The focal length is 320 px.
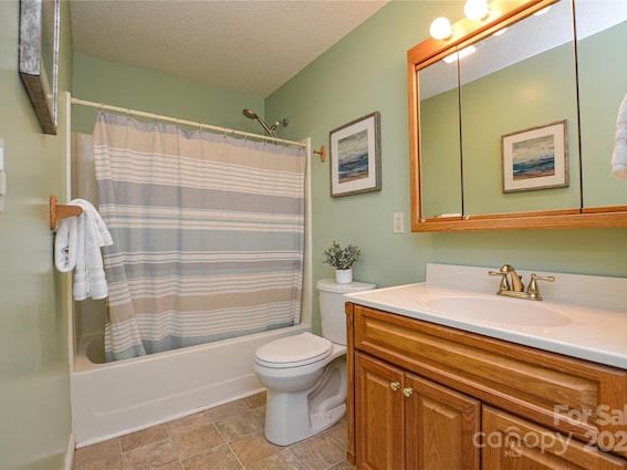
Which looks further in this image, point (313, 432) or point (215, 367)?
point (215, 367)

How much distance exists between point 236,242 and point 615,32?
2081mm

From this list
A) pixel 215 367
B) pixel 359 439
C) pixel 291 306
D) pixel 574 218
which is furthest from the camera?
pixel 291 306

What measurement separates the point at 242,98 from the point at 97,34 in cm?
121

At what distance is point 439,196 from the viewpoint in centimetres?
159

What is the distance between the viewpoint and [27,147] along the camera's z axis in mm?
808

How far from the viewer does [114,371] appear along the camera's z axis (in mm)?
1750

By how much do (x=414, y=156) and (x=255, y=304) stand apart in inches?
58.3

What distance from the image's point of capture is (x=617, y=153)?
0.85 meters

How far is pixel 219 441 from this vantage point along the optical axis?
5.54 ft

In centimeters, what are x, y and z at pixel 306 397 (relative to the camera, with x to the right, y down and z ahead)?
(-4, 88, 175)

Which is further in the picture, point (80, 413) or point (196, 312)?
point (196, 312)

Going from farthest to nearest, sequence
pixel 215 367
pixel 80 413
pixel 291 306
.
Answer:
1. pixel 291 306
2. pixel 215 367
3. pixel 80 413

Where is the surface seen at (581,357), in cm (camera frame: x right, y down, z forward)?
(61, 28, 73)

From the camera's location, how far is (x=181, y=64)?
257 cm

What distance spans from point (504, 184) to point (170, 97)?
8.67 ft

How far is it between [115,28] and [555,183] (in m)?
2.66

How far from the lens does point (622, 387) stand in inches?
26.7

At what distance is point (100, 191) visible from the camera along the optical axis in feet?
5.94

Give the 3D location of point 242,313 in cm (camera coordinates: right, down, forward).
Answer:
(-50, 56, 228)

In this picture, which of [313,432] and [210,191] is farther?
[210,191]

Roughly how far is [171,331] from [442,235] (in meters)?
1.72

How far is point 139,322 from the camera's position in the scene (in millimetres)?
1940
